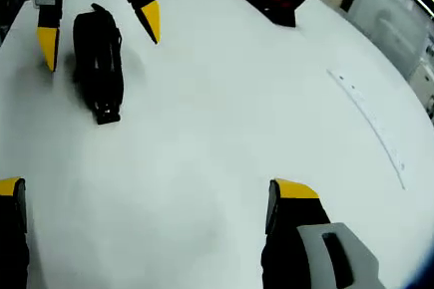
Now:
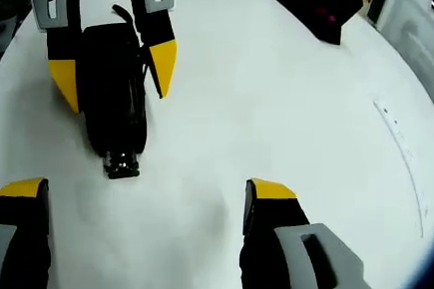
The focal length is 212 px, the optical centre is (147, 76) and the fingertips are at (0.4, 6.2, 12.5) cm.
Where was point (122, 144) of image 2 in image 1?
[105, 95]
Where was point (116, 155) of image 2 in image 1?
[102, 105]
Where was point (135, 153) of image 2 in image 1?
[116, 103]
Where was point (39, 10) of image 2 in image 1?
out of view
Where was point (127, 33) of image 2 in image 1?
[106, 16]
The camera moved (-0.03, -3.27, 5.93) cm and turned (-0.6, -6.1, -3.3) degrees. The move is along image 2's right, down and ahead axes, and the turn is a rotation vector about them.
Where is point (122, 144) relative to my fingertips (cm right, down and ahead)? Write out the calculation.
Same point in image 1: (105, 95)
Lens distortion: small
With the camera's turn undone = (105, 95) rotated by (0.6, 6.1, 3.3) degrees = (127, 91)
Parallax in y = 91 - 144 = -53 px
Pixels from centre = 91 - 76 = 15 px
Depth = (focal length * move down - pixels from centre * move ahead) / parallax = (212 * (-3.27) - 15 * 5.93) / (-53) = (-693.24 - 88.95) / (-53) = -782.19 / (-53) = 14.8 cm
Right of the camera ~ -1.8 cm
Down from the camera ~ 4.9 cm
From the fingertips = (right, down, depth) - fingertips = (-1.8, 4.9, 14.8) - (0.4, 6.2, 12.5) = (-2.2, -1.3, 2.3) cm
Between the fingers? no
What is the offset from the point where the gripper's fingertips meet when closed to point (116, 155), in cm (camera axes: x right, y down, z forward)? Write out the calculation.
Same point in image 1: (102, 105)
Lens distortion: small
With the camera's turn undone = (102, 105) rotated by (0.6, 6.1, 3.3) degrees = (124, 100)
Parallax in y = 100 - 155 = -55 px
Pixels from centre = 100 - 76 = 24 px
Depth = (focal length * move down - pixels from centre * move ahead) / parallax = (212 * (-3.27) - 24 * 5.93) / (-55) = (-693.24 - 142.32) / (-55) = -835.56 / (-55) = 15.2 cm
Right of the camera ~ -2.4 cm
Down from the camera ~ 6.1 cm
From the fingertips = (right, down, depth) - fingertips = (-2.4, 6.1, 15.2) - (0.4, 6.2, 12.5) = (-2.8, -0.1, 2.7) cm
Between the fingers? no
